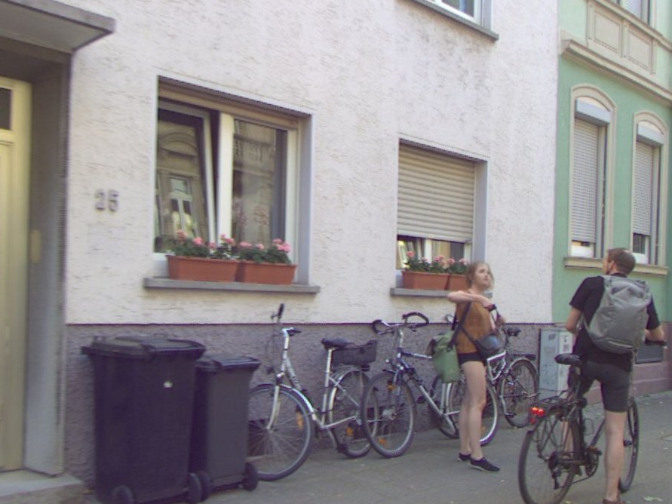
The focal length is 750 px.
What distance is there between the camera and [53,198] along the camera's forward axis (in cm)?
465

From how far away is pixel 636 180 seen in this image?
11397mm

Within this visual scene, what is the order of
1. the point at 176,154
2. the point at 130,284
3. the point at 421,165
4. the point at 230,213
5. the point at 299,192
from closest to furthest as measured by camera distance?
the point at 130,284, the point at 230,213, the point at 299,192, the point at 421,165, the point at 176,154

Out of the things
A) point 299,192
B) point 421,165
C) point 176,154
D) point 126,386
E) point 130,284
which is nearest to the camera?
point 126,386

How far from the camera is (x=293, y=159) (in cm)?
662

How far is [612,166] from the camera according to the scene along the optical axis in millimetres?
10894

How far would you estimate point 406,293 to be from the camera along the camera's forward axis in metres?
7.40

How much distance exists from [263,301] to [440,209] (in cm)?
285

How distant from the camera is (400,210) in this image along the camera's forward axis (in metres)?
7.63

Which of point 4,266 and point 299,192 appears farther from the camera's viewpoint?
point 299,192

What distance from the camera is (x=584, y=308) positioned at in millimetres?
5554

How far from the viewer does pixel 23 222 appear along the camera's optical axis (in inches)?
187

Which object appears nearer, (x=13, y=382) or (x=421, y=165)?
(x=13, y=382)

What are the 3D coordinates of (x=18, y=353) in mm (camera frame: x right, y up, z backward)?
(-2085, -638, -4667)

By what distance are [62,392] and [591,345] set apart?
3593 millimetres

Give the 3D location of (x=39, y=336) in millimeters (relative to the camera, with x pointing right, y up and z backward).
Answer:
(-1932, -522, -4657)

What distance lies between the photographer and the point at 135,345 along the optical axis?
4367mm

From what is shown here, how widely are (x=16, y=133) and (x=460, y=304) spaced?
150 inches

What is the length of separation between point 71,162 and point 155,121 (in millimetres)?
750

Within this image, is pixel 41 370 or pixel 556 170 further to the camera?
pixel 556 170

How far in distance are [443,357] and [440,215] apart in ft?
6.69

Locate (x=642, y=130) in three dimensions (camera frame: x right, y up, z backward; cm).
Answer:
(439, 167, -1170)

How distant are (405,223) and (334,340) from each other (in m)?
1.83
